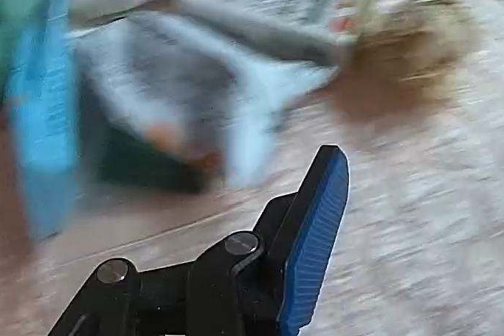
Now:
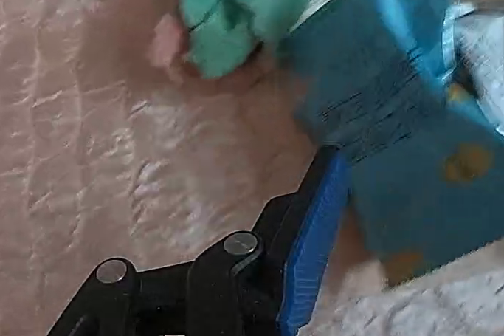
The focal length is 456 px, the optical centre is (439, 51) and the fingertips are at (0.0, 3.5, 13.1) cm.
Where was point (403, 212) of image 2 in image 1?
[49, 193]
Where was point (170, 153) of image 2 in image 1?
out of view
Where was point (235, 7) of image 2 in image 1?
out of view
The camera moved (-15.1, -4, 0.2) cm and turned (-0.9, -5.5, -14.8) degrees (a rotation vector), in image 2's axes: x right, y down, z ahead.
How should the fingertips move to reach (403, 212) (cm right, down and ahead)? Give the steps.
Same point in image 1: (49, 193)
Lens distortion: too large to triangulate
Depth ≈ 14.4 cm
Right of the camera ≈ -1.2 cm
Down from the camera ≈ 5.3 cm
Offset = (right, down, depth) − fingertips = (-1.2, 5.3, 14.4) − (0.0, 3.5, 13.1) = (-1.2, 1.8, 1.3) cm
Is that point where the fingertips would close? no
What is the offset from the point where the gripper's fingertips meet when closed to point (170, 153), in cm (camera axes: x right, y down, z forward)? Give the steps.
Same point in image 1: out of view, so can't triangulate
Depth ≈ 16.1 cm
Right of the camera ≈ -11.1 cm
Down from the camera ≈ 4.2 cm
Offset = (right, down, depth) − fingertips = (-11.1, 4.2, 16.1) − (0.0, 3.5, 13.1) = (-11.1, 0.7, 3.0) cm
Is that point where the fingertips would close? no
